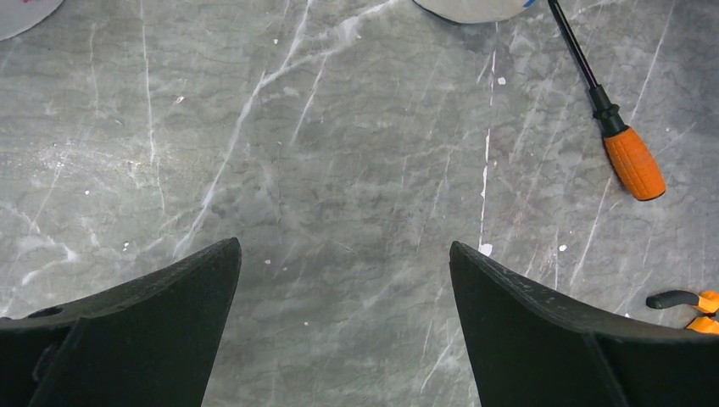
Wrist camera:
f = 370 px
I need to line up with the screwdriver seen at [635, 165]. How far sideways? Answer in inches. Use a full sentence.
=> To line the gripper up with the screwdriver seen at [635, 165], it needs to move 9.1 in right.
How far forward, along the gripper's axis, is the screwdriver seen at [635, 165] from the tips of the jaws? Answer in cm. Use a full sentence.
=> Moving straight along its axis, the tool tip reaches the level of the screwdriver seen at [635, 165] after 13.3 cm.
